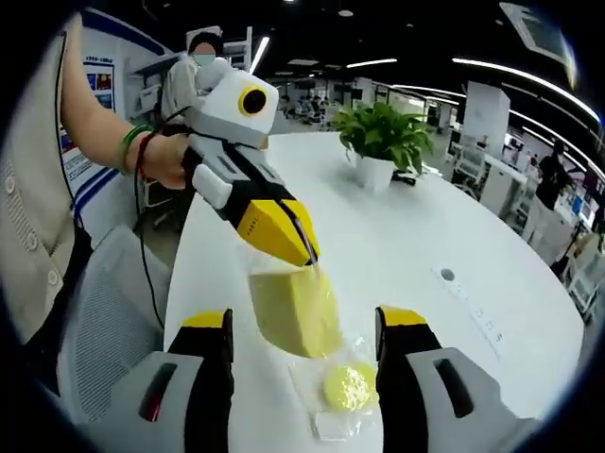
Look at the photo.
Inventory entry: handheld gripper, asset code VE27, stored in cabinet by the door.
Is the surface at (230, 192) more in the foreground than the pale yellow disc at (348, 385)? yes
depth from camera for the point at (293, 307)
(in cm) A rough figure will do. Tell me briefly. About 13 cm.
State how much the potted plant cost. The photo doesn't show what the potted plant cost, so I can't tell.
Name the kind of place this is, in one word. Office
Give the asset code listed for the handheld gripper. Asset code VE27
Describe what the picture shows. A person holds a white, black and yellow gripper device gripping a pale yellow block over a white table, with a potted plant, a yellow disc in clear plastic and an open office in the background.
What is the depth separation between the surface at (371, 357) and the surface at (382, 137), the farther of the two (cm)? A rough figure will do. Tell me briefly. About 32 cm further away.
